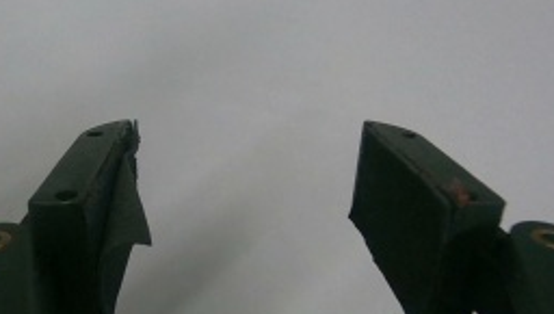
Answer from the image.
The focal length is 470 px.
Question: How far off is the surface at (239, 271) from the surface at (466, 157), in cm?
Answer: 9.5 centimetres

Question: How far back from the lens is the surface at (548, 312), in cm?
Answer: 6.3 centimetres

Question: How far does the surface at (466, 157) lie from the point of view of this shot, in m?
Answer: 0.181 metres

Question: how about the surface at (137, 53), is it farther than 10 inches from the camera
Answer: no

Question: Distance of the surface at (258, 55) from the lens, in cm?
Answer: 17.2 centimetres

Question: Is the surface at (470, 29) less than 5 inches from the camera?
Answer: no

